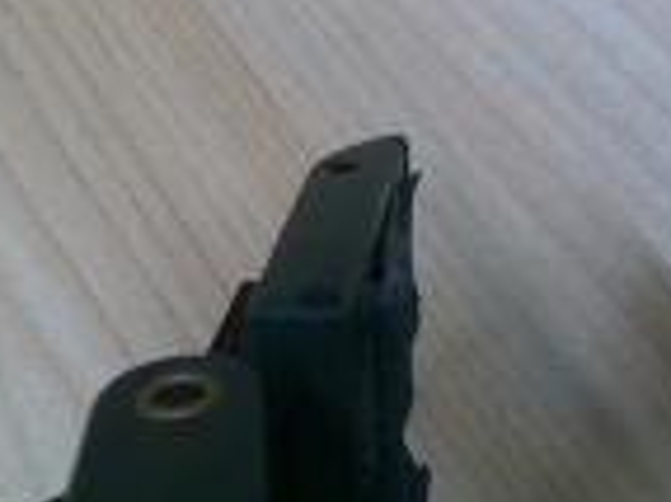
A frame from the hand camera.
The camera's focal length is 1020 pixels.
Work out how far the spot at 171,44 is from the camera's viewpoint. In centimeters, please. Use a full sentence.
The depth of the spot at 171,44 is 13cm.
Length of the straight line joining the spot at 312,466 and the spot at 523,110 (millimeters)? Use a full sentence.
As the crow flies, the spot at 312,466 to the spot at 523,110 is 65mm.
